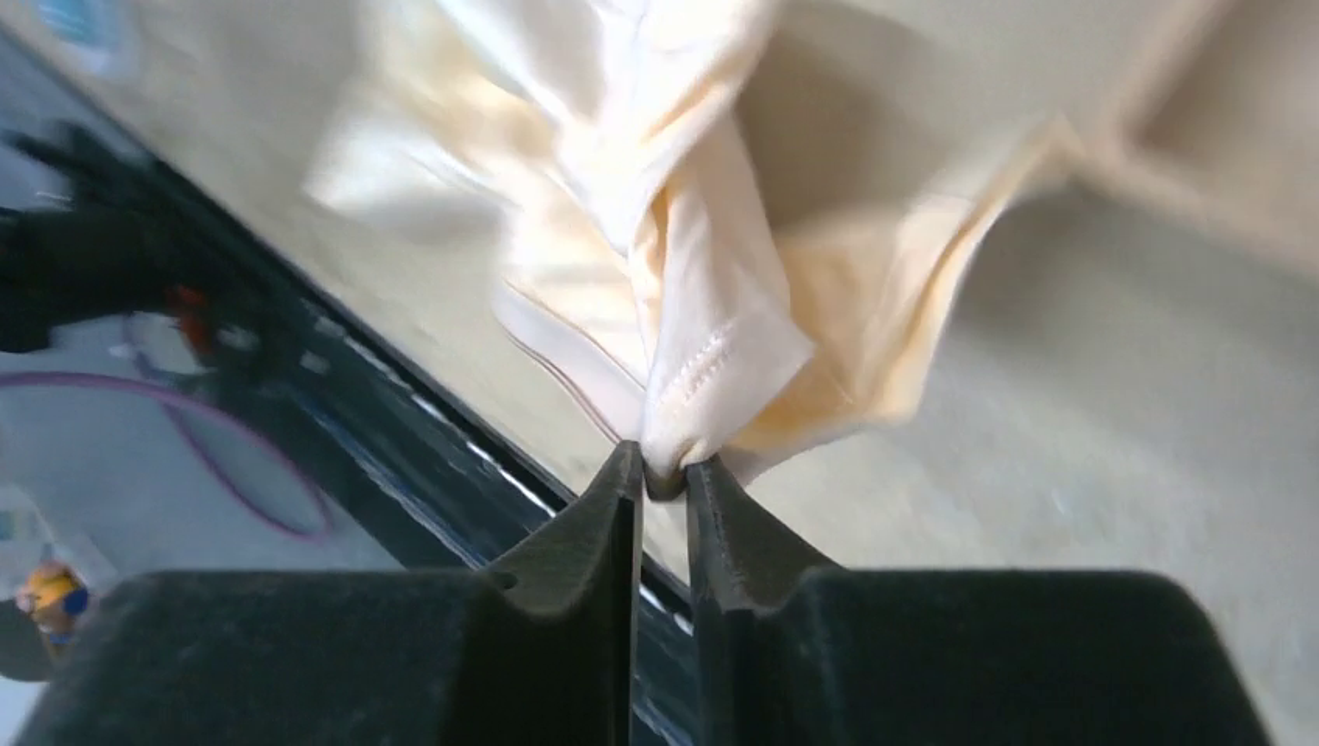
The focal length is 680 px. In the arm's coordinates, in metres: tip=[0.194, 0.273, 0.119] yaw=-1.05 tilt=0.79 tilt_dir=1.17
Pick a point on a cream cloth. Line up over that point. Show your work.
Cream cloth: pixel (734, 338)
Spot straight below the gripper: (817, 359)
Gap right in the picture ≈ 0.015 m, after correcting for the viewing angle (in raw pixels, the point is left of the landing spot)
Gap up in the picture ≈ 0.027 m
Picture right, in the arm's axes = (cos(yaw), sin(yaw)) = (cos(-1.05), sin(-1.05)) = (0.498, -0.867)
Picture up, in the arm's axes = (-sin(yaw), cos(yaw)) = (0.867, 0.498)
Move = gap right × picture right + gap up × picture up = 0.015 × (0.498, -0.867) + 0.027 × (0.867, 0.498) = (0.031, 0.000) m
Target = tip + move = (0.194, 0.273) + (0.031, 0.000) = (0.225, 0.273) m
Distance to move = √(0.031² + 0.000²) = 0.031 m
Lined up already (within 0.02 m)? 0.031 ≥ 0.02, so no
